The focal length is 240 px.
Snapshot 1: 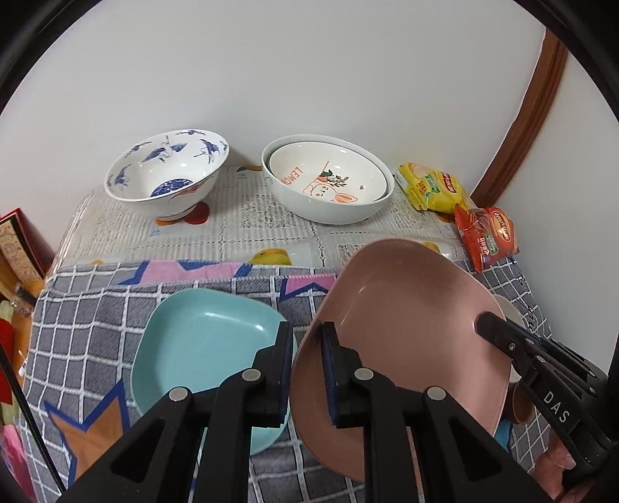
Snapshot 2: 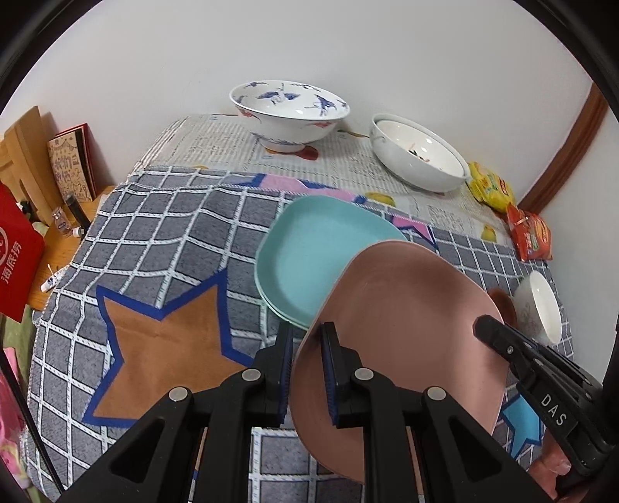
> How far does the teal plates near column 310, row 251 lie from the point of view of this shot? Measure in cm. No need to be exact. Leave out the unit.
23
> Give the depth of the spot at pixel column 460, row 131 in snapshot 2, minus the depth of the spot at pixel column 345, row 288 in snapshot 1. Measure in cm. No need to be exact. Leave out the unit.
25
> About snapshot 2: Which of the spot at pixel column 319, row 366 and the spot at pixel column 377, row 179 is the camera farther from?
spot at pixel column 377, row 179
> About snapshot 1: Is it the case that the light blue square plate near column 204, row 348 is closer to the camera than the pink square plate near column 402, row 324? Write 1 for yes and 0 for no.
0
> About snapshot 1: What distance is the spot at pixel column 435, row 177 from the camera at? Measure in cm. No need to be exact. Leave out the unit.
39
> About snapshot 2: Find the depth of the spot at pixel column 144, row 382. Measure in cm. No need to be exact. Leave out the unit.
13
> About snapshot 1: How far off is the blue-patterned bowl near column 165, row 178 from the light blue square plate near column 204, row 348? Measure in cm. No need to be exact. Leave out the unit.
28
